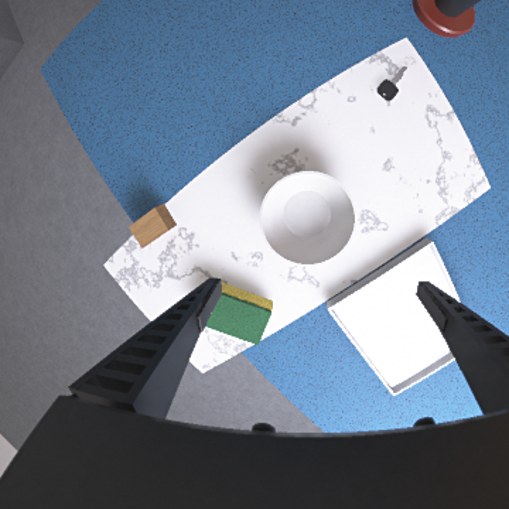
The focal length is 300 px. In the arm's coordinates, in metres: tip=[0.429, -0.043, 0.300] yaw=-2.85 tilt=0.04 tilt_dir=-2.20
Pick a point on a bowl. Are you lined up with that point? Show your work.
Bowl: at (307, 218)
Spot straight below the gripper: (304, 204)
Error right in the picture ≈ 0.004 m
Error up in the picture ≈ -0.017 m
Picture right, in the arm's axes = (cos(yaw), sin(yaw)) = (cos(-2.85), sin(-2.85)) = (-0.958, -0.287)
Picture up, in the arm's axes = (-sin(yaw), cos(yaw)) = (0.287, -0.958)
Move = error right × picture right + error up × picture up = 0.004 × (-0.958, -0.287) + (-0.017) × (0.287, -0.958) = (-0.009, 0.015) m
Goal = tip + move = (0.429, -0.043) + (-0.009, 0.015) = (0.420, -0.028) m
Distance to move = √((-0.009)² + 0.015²) = 0.017 m
Lined up (within 0.02 m)? 0.017 < 0.02, so yes
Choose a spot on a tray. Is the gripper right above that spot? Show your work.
Tray: at (396, 317)
Spot straight below the gripper: (304, 204)
Error right in the picture ≈ 0.142 m
Error up in the picture ≈ -0.164 m
Picture right, in the arm's axes = (cos(yaw), sin(yaw)) = (cos(-2.85), sin(-2.85)) = (-0.958, -0.287)
Picture up, in the arm's axes = (-sin(yaw), cos(yaw)) = (0.287, -0.958)
Move = error right × picture right + error up × picture up = 0.142 × (-0.958, -0.287) + (-0.164) × (0.287, -0.958) = (-0.183, 0.116) m
Goal = tip + move = (0.429, -0.043) + (-0.183, 0.116) = (0.246, 0.073) m
Distance to move = √((-0.183)² + 0.116²) = 0.217 m
Lined up (within 0.02 m)? 0.217 ≥ 0.02, so no
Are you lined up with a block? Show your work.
Block: at (153, 225)
Spot straight below the gripper: (304, 204)
Error right in the picture ≈ -0.190 m
Error up in the picture ≈ -0.019 m
Picture right, in the arm's axes = (cos(yaw), sin(yaw)) = (cos(-2.85), sin(-2.85)) = (-0.958, -0.287)
Picture up, in the arm's axes = (-sin(yaw), cos(yaw)) = (0.287, -0.958)
Move = error right × picture right + error up × picture up = -0.190 × (-0.958, -0.287) + (-0.019) × (0.287, -0.958) = (0.177, 0.073) m
Goal = tip + move = (0.429, -0.043) + (0.177, 0.073) = (0.606, 0.030) m
Distance to move = √(0.177² + 0.073²) = 0.191 m
Lined up (within 0.02 m)? 0.191 ≥ 0.02, so no
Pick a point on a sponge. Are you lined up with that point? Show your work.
Sponge: at (241, 314)
Spot straight below the gripper: (304, 204)
Error right in the picture ≈ -0.081 m
Error up in the picture ≈ -0.138 m
Picture right, in the arm's axes = (cos(yaw), sin(yaw)) = (cos(-2.85), sin(-2.85)) = (-0.958, -0.287)
Picture up, in the arm's axes = (-sin(yaw), cos(yaw)) = (0.287, -0.958)
Move = error right × picture right + error up × picture up = -0.081 × (-0.958, -0.287) + (-0.138) × (0.287, -0.958) = (0.038, 0.155) m
Goal = tip + move = (0.429, -0.043) + (0.038, 0.155) = (0.467, 0.112) m
Distance to move = √(0.038² + 0.155²) = 0.160 m
Lined up (within 0.02 m)? 0.160 ≥ 0.02, so no
